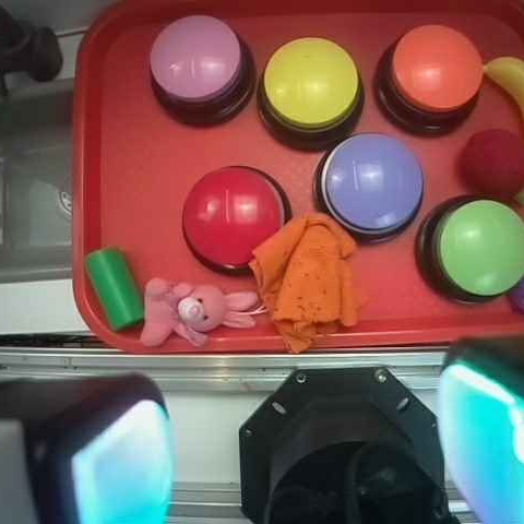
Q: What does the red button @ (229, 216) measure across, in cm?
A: 6.8
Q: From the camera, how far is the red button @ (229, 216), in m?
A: 0.266
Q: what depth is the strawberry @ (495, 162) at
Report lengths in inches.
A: 10.2
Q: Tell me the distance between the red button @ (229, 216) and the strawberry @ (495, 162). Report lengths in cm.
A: 20.0
